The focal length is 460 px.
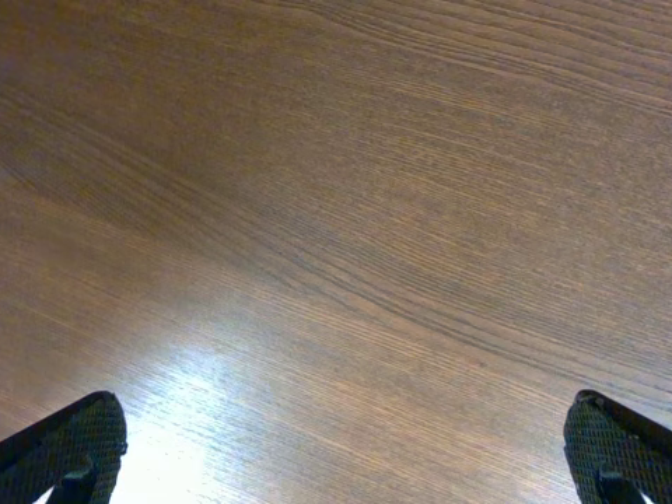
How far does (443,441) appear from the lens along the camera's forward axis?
0.306m

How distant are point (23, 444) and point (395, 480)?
29.6cm

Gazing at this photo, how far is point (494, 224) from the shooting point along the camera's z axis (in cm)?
27.6

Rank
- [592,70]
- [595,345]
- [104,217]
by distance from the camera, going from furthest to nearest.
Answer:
[104,217], [595,345], [592,70]

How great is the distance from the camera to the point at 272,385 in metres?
0.335

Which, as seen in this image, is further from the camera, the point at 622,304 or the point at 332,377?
the point at 332,377

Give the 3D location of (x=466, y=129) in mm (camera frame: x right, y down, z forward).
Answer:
(80, -74, 273)

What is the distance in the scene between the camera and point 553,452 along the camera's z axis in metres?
0.287

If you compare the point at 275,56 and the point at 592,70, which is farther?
the point at 275,56

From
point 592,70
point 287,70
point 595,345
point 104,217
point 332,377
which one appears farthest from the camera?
point 104,217

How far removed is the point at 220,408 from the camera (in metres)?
0.350

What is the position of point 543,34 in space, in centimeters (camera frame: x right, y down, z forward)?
(11.9, -12.4, 25.4)

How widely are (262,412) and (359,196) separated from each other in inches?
6.93

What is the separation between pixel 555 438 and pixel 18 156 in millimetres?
447

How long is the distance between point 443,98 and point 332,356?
0.606ft

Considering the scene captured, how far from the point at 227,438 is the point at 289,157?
0.219 meters

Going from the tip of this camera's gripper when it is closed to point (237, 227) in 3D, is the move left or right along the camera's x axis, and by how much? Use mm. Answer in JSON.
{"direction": "left", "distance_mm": 71}

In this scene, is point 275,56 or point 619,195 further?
point 275,56

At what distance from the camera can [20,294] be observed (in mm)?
388

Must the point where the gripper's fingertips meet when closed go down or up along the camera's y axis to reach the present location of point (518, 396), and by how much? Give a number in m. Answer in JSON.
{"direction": "down", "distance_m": 0.059}

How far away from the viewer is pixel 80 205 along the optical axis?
0.358 metres

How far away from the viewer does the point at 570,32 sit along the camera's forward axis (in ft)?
0.823

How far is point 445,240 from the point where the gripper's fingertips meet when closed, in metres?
0.207

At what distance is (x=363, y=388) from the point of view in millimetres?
316

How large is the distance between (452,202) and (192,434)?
267 millimetres

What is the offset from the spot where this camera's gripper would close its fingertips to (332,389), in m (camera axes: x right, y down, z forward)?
(-0.004, 0.064, 0.227)

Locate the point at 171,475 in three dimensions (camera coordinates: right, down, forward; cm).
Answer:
(-13.4, 18.2, 37.2)
